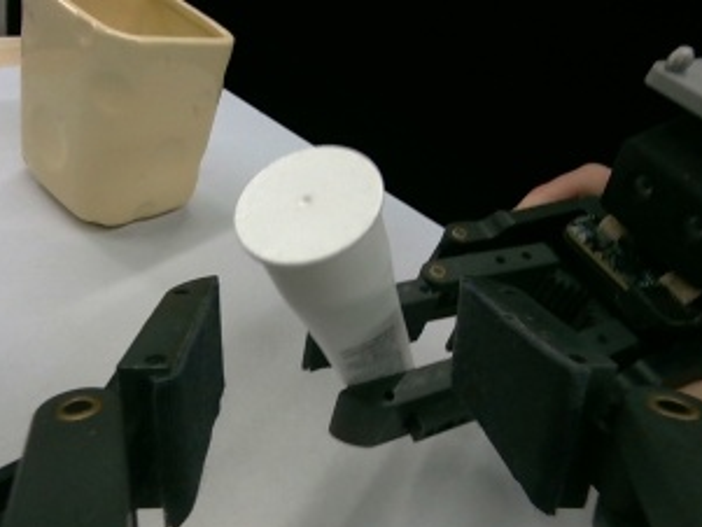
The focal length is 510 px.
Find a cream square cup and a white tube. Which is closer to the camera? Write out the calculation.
Cream square cup: at (124, 59), depth ≈ 22.3 cm
White tube: at (355, 308), depth ≈ 11.5 cm
Compare the depths: 11.5 < 22.3
Closer: white tube
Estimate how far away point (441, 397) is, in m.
0.136
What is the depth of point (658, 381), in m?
0.139
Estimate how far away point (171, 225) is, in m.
0.318
